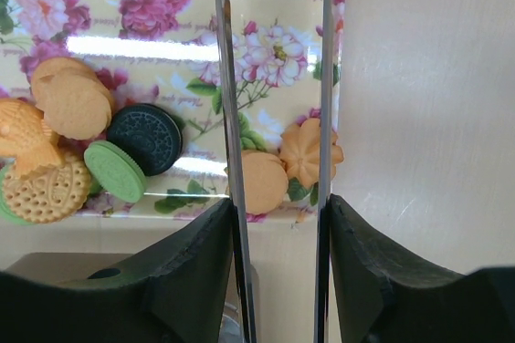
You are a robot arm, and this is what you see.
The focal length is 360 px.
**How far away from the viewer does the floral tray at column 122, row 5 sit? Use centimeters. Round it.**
21 centimeters

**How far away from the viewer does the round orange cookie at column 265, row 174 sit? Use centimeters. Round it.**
23 centimeters

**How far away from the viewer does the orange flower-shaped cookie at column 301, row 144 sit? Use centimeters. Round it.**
22 centimeters

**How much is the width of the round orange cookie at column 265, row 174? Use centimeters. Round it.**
3 centimeters

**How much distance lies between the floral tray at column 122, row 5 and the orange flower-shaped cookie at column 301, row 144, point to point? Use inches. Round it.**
5 inches

